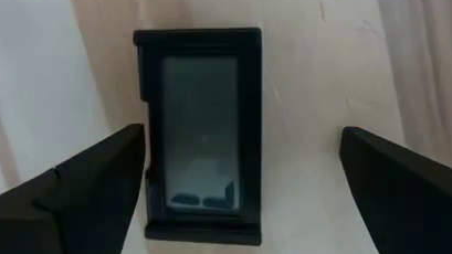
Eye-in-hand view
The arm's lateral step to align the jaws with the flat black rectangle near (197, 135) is 0.015 metres left.
